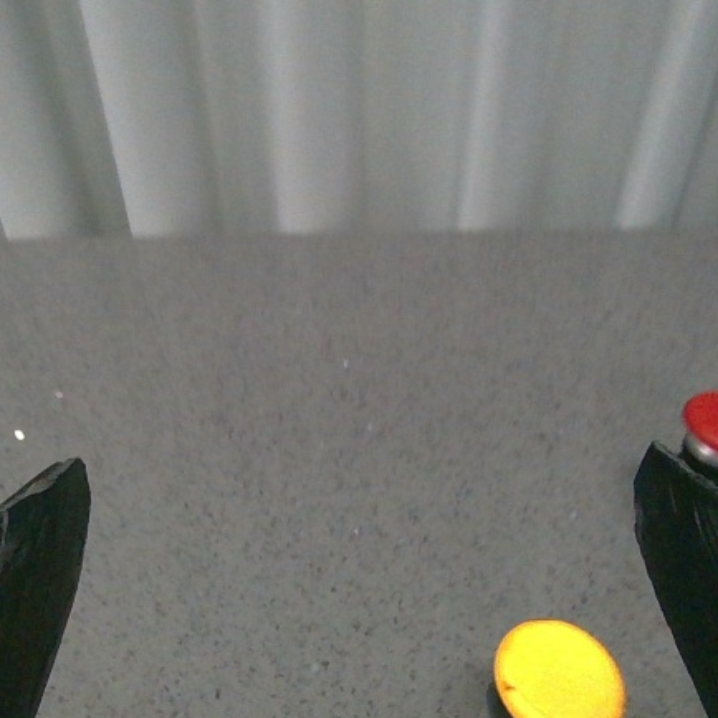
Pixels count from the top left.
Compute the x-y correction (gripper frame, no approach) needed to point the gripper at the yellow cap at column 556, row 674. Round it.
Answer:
Right: 3 in, then down: 5 in
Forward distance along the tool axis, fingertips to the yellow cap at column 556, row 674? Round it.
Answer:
2 in
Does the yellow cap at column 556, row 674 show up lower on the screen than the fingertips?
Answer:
Yes
